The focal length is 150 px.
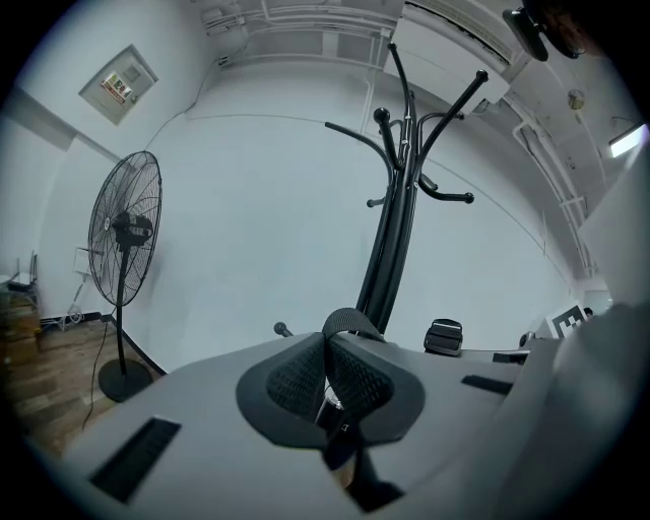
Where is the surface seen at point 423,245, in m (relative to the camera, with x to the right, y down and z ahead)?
(0.590, -0.079, 0.842)

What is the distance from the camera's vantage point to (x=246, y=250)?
0.782 metres

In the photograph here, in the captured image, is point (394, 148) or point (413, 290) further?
point (413, 290)

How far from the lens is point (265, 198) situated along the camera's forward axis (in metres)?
0.823

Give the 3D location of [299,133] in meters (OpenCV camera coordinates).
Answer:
(-0.185, -0.875, 0.896)

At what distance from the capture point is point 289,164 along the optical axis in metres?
0.860

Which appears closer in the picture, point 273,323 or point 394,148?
point 394,148

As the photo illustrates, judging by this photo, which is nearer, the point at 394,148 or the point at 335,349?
the point at 335,349

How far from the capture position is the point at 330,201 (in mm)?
838

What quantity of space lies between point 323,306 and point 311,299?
0.072 m

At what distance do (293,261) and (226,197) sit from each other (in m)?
0.585

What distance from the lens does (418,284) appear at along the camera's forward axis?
80.9 cm

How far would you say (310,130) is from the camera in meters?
0.904

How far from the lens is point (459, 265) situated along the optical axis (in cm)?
84.2

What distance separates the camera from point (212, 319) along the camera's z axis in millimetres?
726

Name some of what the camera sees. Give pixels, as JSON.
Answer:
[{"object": "backpack", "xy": [349, 323]}]

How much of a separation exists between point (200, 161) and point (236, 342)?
126.3 cm

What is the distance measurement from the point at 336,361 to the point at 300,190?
35.10 inches
